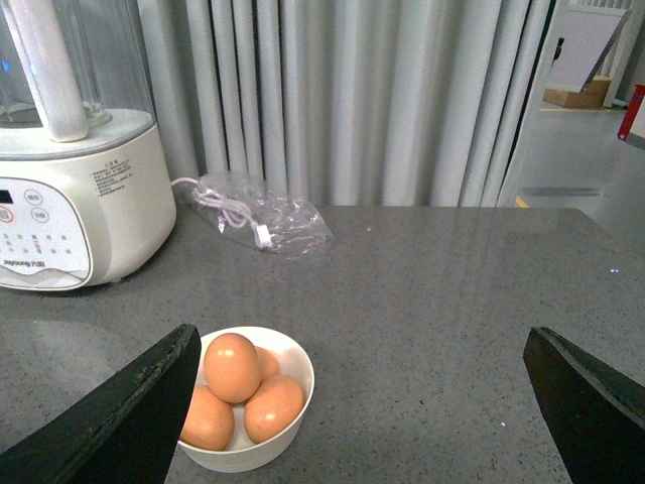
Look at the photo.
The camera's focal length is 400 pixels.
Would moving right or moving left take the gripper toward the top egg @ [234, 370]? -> Left.
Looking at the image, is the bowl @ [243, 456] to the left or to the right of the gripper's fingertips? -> Left.
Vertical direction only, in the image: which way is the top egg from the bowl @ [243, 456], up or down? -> Up.
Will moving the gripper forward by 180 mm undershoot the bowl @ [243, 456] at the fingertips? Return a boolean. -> False
